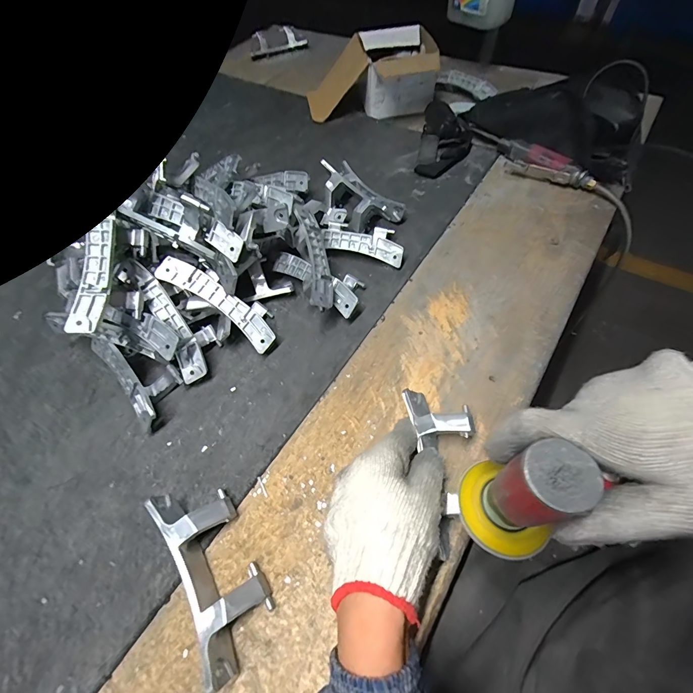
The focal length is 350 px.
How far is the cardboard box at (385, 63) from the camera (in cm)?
69.8
